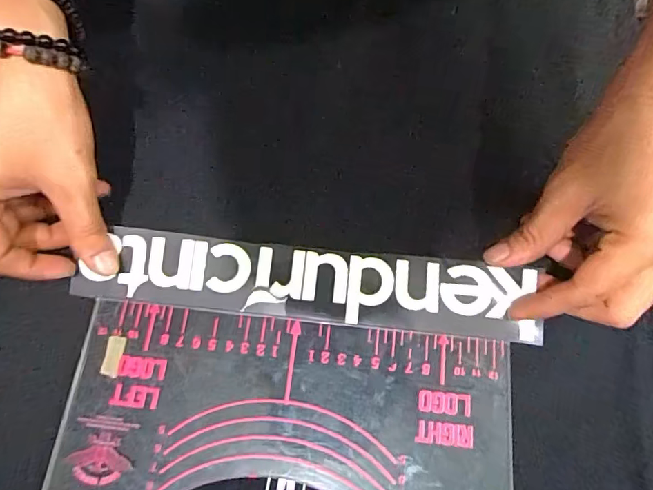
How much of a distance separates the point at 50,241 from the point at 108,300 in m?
0.052

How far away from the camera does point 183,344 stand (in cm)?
28.0

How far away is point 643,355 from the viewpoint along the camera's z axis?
27.0 cm

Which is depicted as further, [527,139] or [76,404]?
[527,139]

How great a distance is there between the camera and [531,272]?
0.275 metres

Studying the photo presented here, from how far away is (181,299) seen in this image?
11.44 inches

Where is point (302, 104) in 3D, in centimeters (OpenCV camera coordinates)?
(-1.7, -10.3, 33.5)

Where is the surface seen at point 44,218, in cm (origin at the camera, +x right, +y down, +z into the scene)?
(-18.5, -1.7, 30.1)

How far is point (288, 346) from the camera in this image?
10.93 inches

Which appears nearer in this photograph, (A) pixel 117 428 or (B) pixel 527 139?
(A) pixel 117 428

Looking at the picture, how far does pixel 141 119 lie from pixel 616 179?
1.014ft

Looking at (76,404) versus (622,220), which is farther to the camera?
(76,404)

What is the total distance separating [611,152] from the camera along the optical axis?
0.774 ft

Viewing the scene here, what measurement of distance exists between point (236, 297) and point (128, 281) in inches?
2.85

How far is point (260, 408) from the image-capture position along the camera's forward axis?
0.266 m

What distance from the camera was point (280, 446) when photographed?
261 millimetres

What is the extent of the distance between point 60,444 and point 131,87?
9.90 inches

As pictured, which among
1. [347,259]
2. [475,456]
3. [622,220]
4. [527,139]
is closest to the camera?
[622,220]

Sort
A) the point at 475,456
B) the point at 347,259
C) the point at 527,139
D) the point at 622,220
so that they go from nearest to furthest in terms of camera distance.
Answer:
the point at 622,220, the point at 475,456, the point at 347,259, the point at 527,139

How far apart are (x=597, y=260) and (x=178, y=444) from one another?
0.812 ft

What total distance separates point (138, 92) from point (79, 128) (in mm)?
100

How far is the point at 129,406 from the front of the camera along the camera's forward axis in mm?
268

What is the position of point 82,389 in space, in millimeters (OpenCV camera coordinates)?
(-147, 87, 276)
